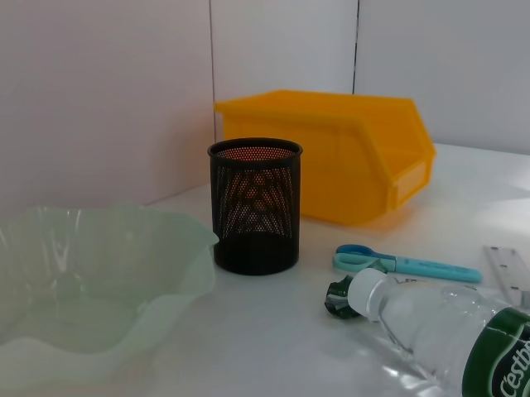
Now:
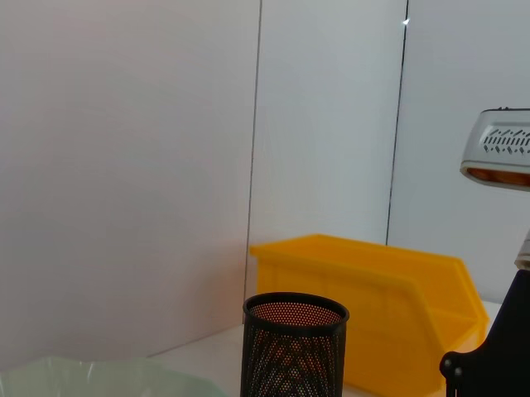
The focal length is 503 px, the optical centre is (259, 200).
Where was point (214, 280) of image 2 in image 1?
[185, 139]
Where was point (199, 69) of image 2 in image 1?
out of view
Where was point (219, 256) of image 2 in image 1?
[187, 116]
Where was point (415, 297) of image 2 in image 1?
[363, 133]
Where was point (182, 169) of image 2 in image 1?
[139, 29]
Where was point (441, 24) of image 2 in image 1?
out of view
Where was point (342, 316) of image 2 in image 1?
[296, 151]
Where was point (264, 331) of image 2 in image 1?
[226, 168]
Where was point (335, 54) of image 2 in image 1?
out of view
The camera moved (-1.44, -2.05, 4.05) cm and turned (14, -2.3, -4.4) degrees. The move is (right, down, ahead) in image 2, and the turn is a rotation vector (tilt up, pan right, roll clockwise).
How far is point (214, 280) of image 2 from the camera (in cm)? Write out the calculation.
Same point in image 1: (185, 139)
Lens distortion: small
Without the rotation = (185, 139) rotated by (-14, 2.3, 4.4) degrees = (206, 258)
Disparity in y = 258 − 280 = -22 px
Pixels from centre = 258 − 200 = 58 px
Depth = (focal length × move down − pixels from centre × move ahead) / disparity = (503 × (-2.05) − 58 × 4.05) / (-22) = (-1031.15 − 234.9) / (-22) = -1266.05 / (-22) = 57.5 cm
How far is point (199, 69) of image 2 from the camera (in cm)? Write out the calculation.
Same point in image 1: out of view, so can't triangulate
Depth ≈ 51.5 cm
